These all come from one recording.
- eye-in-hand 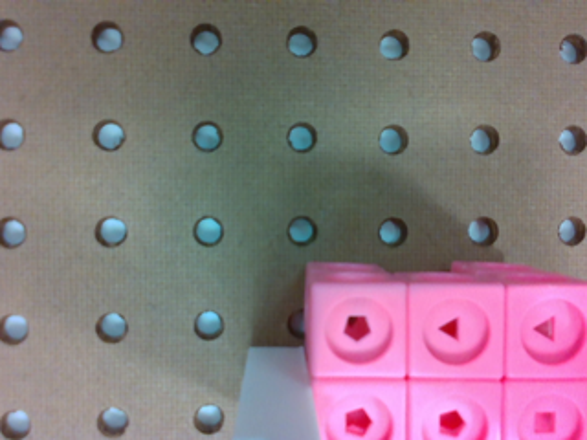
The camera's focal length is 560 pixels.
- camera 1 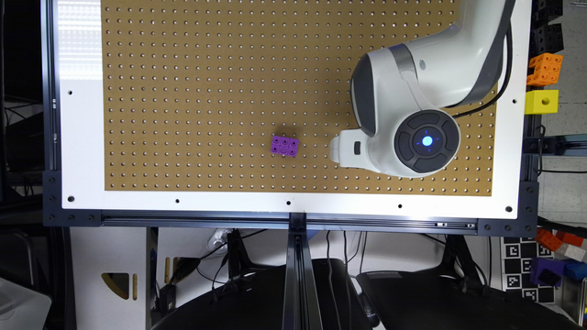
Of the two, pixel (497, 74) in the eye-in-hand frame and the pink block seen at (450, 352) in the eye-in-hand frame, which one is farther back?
pixel (497, 74) in the eye-in-hand frame
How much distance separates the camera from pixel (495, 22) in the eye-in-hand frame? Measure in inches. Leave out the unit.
5.8
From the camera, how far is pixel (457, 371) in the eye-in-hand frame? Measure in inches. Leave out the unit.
4.3
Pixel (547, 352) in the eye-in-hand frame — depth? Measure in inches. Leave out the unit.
4.3
